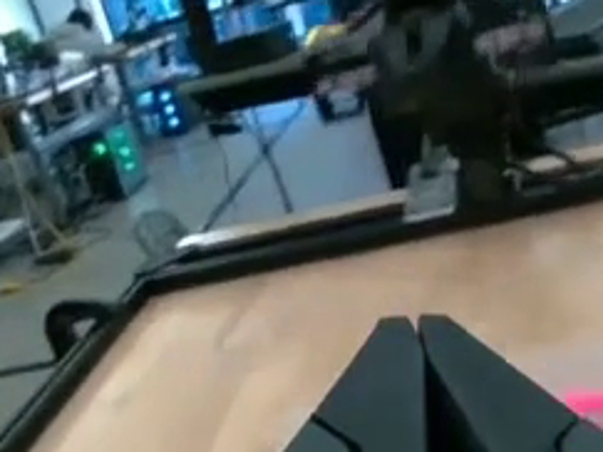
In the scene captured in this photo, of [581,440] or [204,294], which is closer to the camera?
[581,440]

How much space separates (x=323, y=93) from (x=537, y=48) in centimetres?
15.8

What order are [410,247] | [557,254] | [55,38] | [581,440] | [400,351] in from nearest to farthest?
[581,440] → [400,351] → [557,254] → [410,247] → [55,38]

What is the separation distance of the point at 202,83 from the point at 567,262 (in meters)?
0.825

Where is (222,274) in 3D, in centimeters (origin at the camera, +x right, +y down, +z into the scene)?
(-8.1, 4.9, 83.2)

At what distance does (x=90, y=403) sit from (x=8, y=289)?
3.406 meters

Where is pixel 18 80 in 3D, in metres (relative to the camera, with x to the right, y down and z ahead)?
(-1.604, -0.828, 4.605)

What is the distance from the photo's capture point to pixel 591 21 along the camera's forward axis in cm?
107.5

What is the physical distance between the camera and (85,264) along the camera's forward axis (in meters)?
3.802

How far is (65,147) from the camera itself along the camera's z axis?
179.60 inches

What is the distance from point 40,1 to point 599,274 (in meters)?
5.077

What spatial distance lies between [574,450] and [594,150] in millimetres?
778

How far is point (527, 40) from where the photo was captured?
562 millimetres

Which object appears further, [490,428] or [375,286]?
[375,286]

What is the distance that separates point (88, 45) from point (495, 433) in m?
5.156

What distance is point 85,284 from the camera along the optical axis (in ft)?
11.562

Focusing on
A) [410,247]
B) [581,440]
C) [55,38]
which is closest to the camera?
[581,440]

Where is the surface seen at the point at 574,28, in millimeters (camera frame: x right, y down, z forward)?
(369, -267, 1064)

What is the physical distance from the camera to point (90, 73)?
4810 mm

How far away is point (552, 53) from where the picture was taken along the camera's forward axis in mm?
570

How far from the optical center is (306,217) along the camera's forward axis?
0.897 meters

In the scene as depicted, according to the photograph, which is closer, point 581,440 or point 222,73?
point 581,440

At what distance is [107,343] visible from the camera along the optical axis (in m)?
0.749
